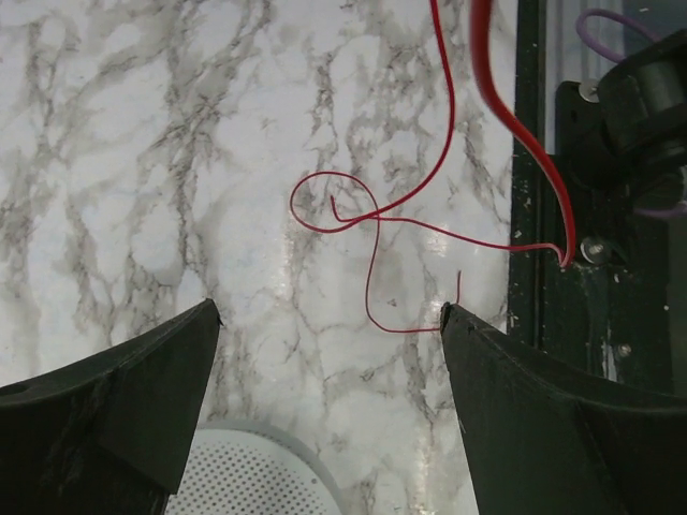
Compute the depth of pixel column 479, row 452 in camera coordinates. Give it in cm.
Approximately 11.0 centimetres
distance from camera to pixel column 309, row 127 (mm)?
Approximately 429 millimetres
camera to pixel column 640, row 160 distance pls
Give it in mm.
Approximately 331 millimetres
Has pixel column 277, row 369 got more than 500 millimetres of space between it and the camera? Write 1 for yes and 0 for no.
0
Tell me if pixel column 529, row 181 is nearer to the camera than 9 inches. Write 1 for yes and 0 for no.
0
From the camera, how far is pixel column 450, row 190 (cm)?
Approximately 42.1 centimetres
